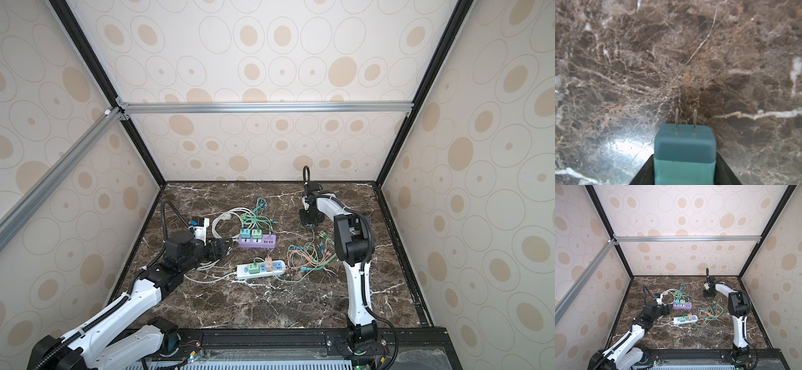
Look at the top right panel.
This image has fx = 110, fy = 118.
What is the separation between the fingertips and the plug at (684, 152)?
About 30 millimetres.
